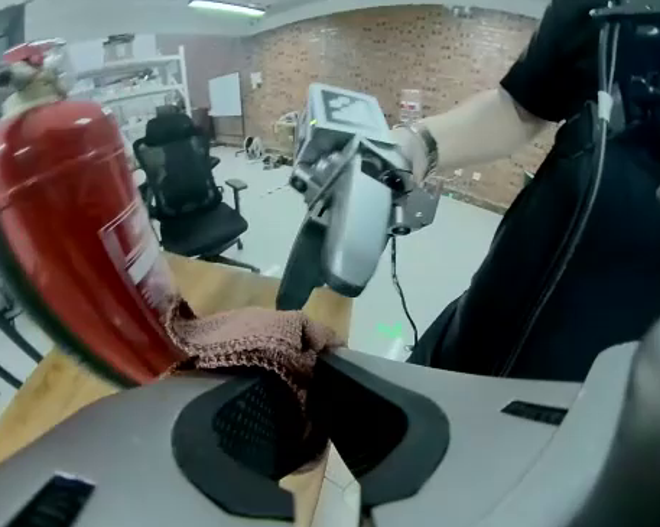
How far does point column 172, row 52 lie from the point of view of this shot in m?
2.03 m

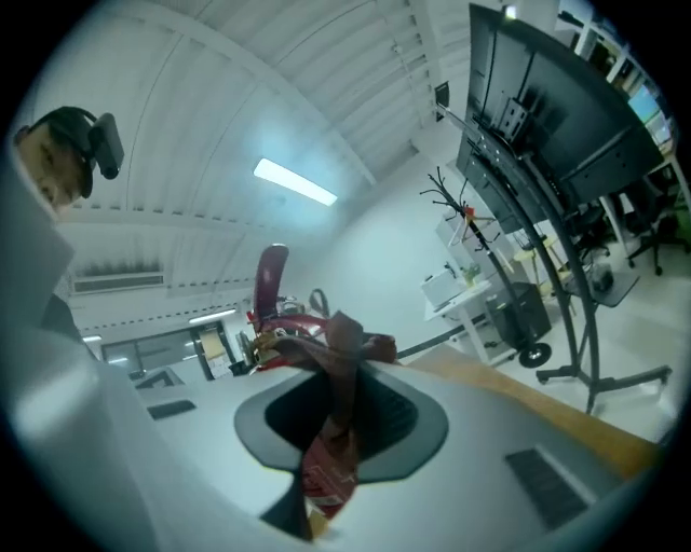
How far does the dark reddish cloth at column 344, row 342 lie from the point of view of this shot in m?
0.10 m

